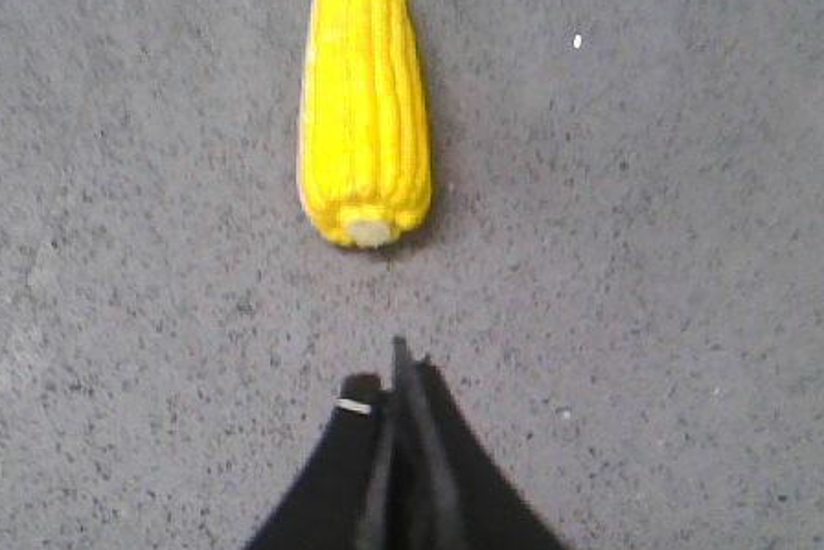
Input: By how much should the gripper move forward to bring its tips level with the corn?
Output: ~21.6 cm
Input: What's the lateral misalignment of the corn relative to the jaws?
Output: left: 1.1 cm
